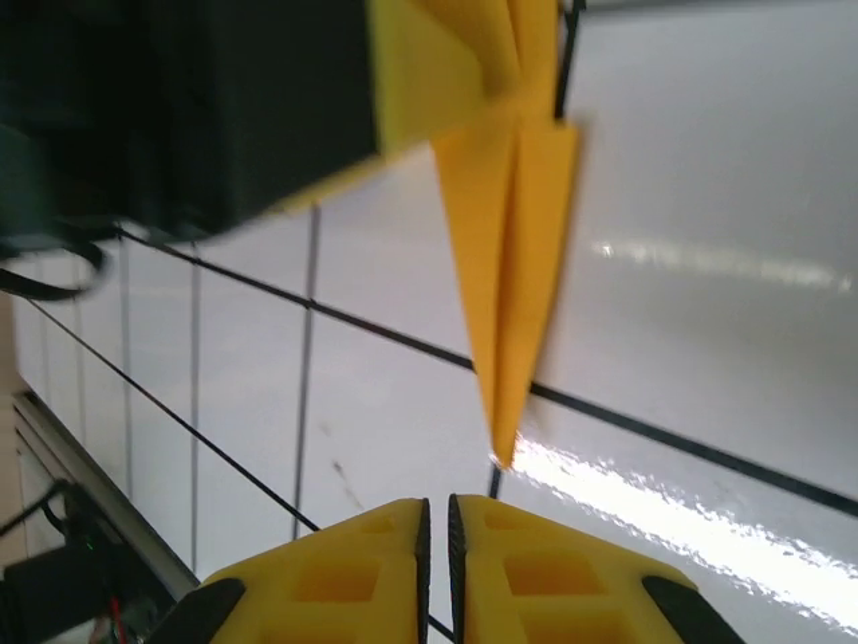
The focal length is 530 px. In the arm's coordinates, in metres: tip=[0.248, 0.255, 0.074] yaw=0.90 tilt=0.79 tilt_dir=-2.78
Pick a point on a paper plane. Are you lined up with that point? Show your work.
Paper plane: pixel (516, 269)
Where the gripper would land if lowered straight down: (601, 434)
Error right in the image ≈ -0.021 m
Error up in the image ≈ 0.044 m
Image right, in the arm's axes = (cos(yaw), sin(yaw)) = (cos(0.90), sin(0.90)) = (0.622, 0.783)
Image up, in the arm's axes = (-sin(yaw), cos(yaw)) = (-0.783, 0.622)
Move = error right · image right + error up · image up = -0.021 · (0.622, 0.783) + 0.044 · (-0.783, 0.622) = (-0.048, 0.011) m
Goal = tip + move = (0.248, 0.255) + (-0.048, 0.011) = (0.200, 0.266) m
Distance to move = √((-0.048)² + 0.011²) = 0.049 m
Lined up (within 0.02 m)? 0.049 ≥ 0.02, so no
